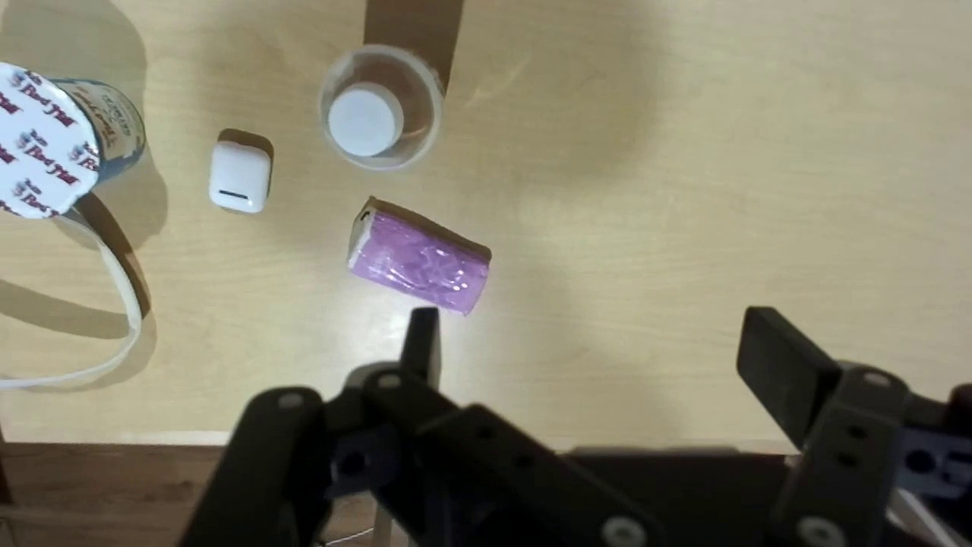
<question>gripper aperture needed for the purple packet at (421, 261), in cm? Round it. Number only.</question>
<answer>7</answer>
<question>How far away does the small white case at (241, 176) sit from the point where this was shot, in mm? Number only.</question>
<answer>438</answer>
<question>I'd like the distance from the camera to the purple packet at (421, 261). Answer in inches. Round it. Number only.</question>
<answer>19</answer>
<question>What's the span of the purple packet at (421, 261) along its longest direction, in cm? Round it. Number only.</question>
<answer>12</answer>
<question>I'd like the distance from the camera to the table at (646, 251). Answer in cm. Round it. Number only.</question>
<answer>50</answer>
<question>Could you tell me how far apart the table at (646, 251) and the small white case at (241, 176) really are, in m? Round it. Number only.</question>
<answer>0.35</answer>
